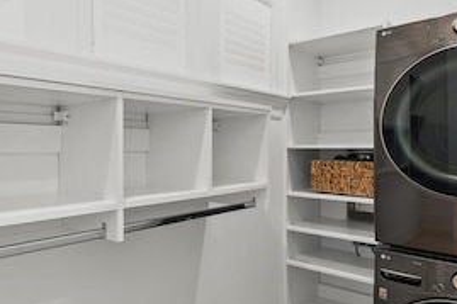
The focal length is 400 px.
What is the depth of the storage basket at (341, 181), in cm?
223.7
